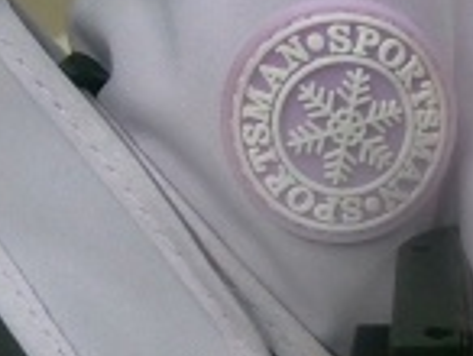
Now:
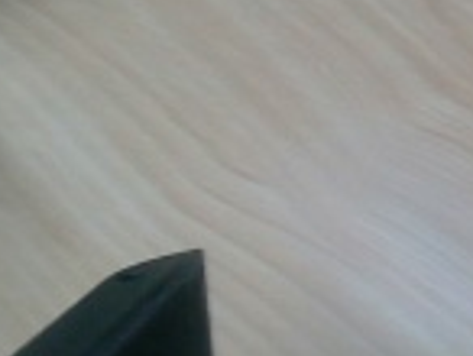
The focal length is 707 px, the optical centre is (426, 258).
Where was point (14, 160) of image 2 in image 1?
out of view
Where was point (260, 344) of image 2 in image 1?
out of view
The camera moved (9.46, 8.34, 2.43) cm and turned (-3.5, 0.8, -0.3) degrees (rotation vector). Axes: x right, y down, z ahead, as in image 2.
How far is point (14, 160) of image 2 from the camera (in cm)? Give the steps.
Same point in image 1: out of view, so can't triangulate
Depth by eye ≈ 21.1 cm
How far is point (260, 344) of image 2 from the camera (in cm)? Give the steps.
Same point in image 1: out of view, so can't triangulate
Depth by eye ≈ 17.8 cm
